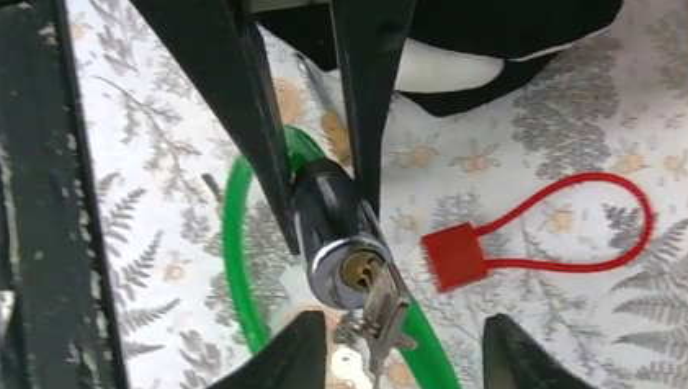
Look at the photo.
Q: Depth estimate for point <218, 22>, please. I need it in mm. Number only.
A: 164
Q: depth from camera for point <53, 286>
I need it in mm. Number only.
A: 427
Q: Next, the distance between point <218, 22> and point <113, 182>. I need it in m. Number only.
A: 0.303
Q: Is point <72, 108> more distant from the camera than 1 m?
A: no
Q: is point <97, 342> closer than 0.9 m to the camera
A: yes
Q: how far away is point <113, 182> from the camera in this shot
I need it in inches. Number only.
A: 17.5
